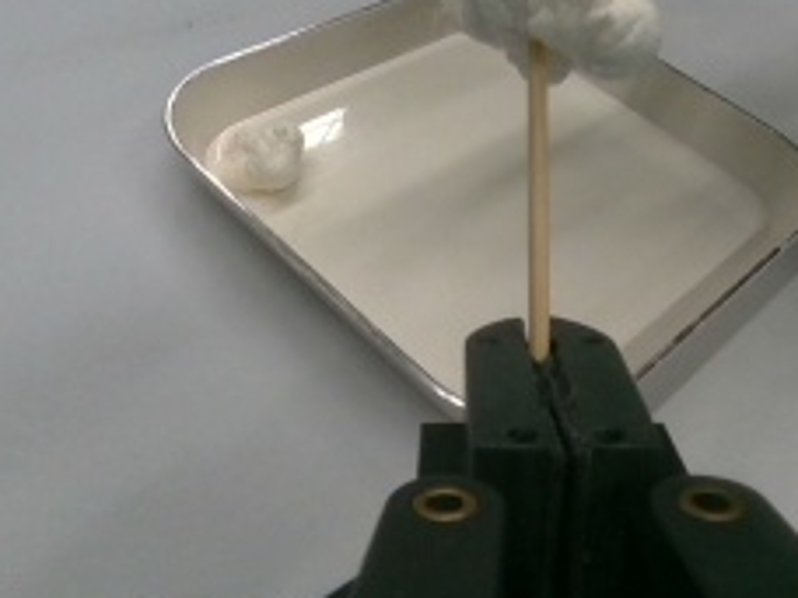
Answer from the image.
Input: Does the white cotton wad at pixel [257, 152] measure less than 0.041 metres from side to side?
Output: Yes.
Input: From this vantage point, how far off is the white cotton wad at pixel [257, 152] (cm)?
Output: Approximately 20.2 centimetres.
